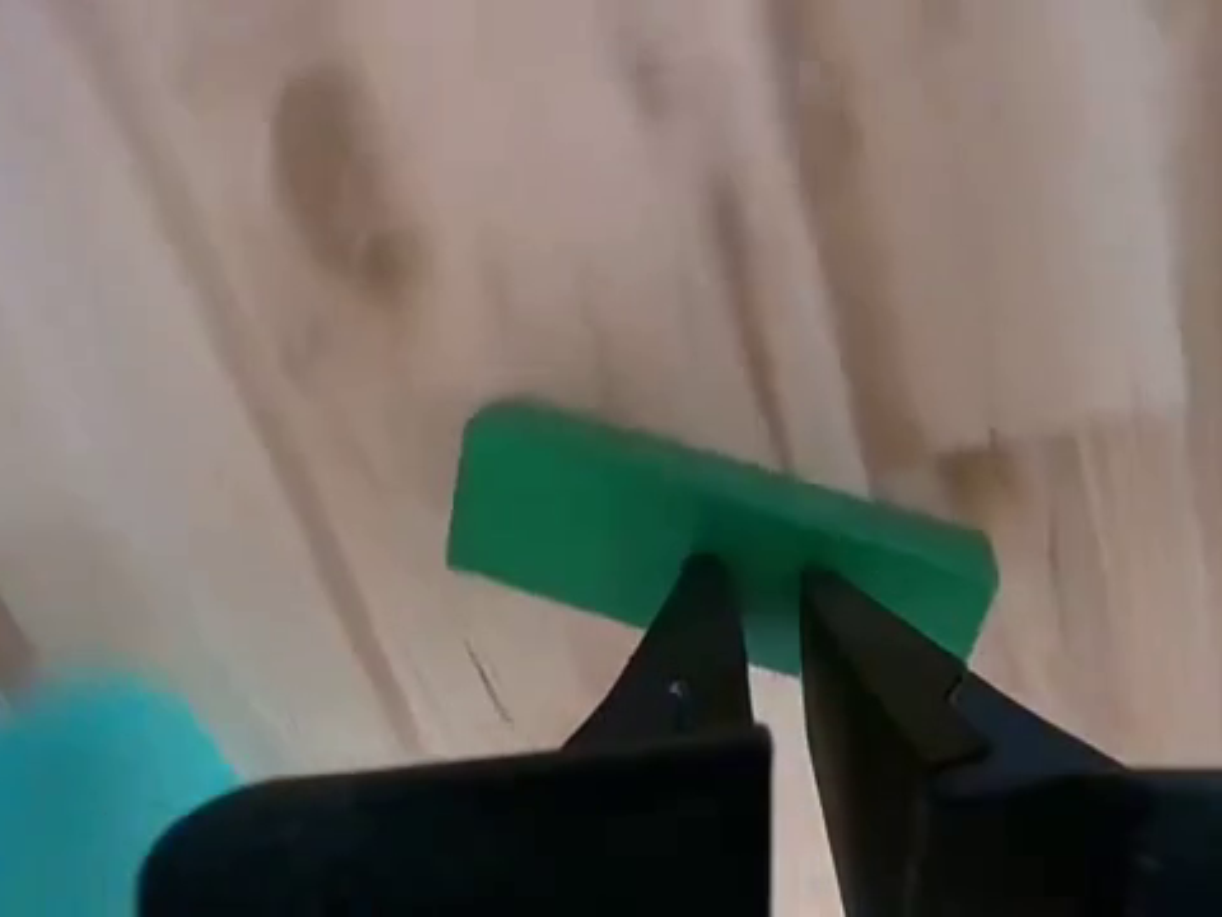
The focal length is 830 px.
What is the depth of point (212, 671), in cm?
14.9
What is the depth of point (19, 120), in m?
0.12
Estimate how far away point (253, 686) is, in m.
0.15
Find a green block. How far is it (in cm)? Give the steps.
Location: (568, 497)
Endpoints: (456, 476), (978, 631)
Size in pixels = sqrt((978 - 456)^2 + (631 - 476)^2) = 545 px
True size: about 7.7 cm
Depth = focal length * true size / size in pixels = 830 * 7.7 / 545 = 11.7 cm
